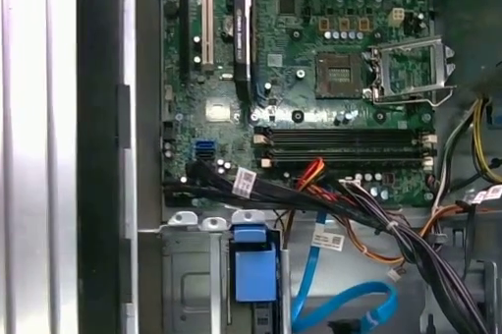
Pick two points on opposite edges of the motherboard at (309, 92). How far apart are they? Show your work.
True size ≈ 23.4 cm
Endpoints: (163, 91), (430, 93)
Apparent size = √((430 - 163)² + (93 - 91)²) = 267 px
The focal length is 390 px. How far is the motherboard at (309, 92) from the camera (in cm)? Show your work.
Distance from the camera = focal length · true size / apparent size = 390 · 23.4 / 267 = 34.2 cm
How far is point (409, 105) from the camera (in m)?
0.353
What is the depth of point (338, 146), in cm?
34.1
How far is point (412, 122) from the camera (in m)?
0.354
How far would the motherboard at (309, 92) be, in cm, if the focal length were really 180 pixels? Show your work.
Distance from the camera = focal length · true size / apparent size = 180 · 23.4 / 267 = 15.8 cm
